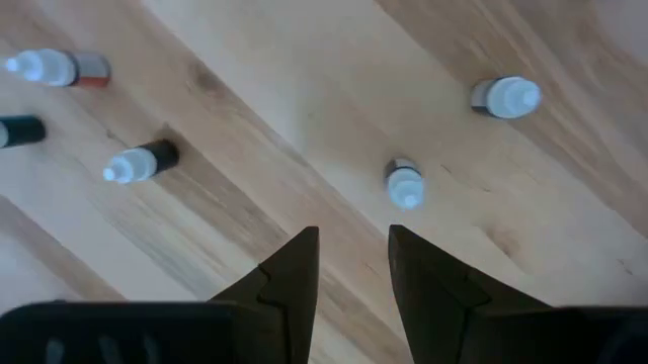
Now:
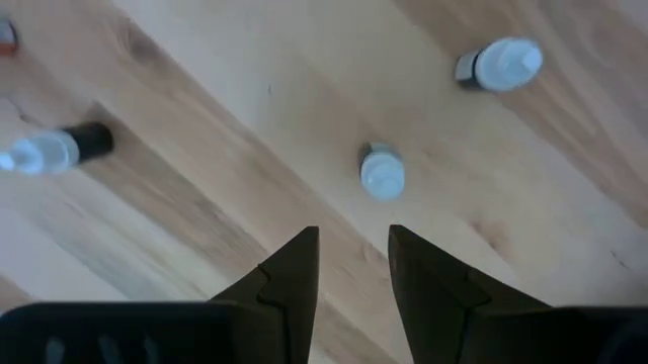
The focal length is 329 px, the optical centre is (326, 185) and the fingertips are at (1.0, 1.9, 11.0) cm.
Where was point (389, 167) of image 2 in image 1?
[412, 181]
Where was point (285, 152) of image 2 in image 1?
[322, 166]
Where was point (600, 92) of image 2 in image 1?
[604, 117]
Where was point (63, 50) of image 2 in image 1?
[144, 81]
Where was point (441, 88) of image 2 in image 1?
[457, 113]
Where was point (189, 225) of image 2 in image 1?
[241, 229]
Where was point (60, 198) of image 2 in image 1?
[134, 202]
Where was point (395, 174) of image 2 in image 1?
[417, 186]
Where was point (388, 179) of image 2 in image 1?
[411, 191]
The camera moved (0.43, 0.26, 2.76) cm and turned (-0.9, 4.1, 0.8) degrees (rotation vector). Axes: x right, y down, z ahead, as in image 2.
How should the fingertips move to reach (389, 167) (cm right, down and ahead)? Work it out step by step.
Match in image 1: (412, 181)
Lens distortion: small, but the point shifts too little to triangulate reliably
Estimated depth ≈ 12.4 cm
Right of the camera = (x − centre x) × depth ÷ focal length = (389 − 326) × 12.4 ÷ 329 = 2.4 cm
Down from the camera = (y − centre y) × depth ÷ focal length = (167 − 185) × 12.4 ÷ 329 = -0.7 cm
From the fingertips = (right, down, depth) − fingertips = (2.4, -0.7, 12.4) − (1.0, 1.9, 11.0) = (1.4, -2.6, 1.4) cm
Between the fingers? no
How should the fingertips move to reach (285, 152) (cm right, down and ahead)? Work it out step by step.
Match in image 1: (322, 166)
Lens distortion: small
Corrected for the turn = (322, 166) rotated by (0.9, -4.1, -0.8) degrees = (298, 161)
Shift in x = 298 − 285 = 13 px
Pixels from centre = 298 − 326 = -28 px
Depth = (focal length × move right − pixels from centre × move ahead) ÷ shift = (329 × 0.43 − (-28) × 2.76) ÷ 13 = (141.47 − (-77.28)) ÷ 13 = 218.75 ÷ 13 = 16.8 cm
Right of the camera = (x − centre x) × depth ÷ focal length = (285 − 326) × 16.8 ÷ 329 = -2.1 cm
Down from the camera = (y − centre y) × depth ÷ focal length = (152 − 185) × 16.8 ÷ 329 = -1.7 cm
From the fingertips = (right, down, depth) − fingertips = (-2.1, -1.7, 16.8) − (1.0, 1.9, 11.0) = (-3.1, -3.6, 5.8) cm
Between the fingers? no
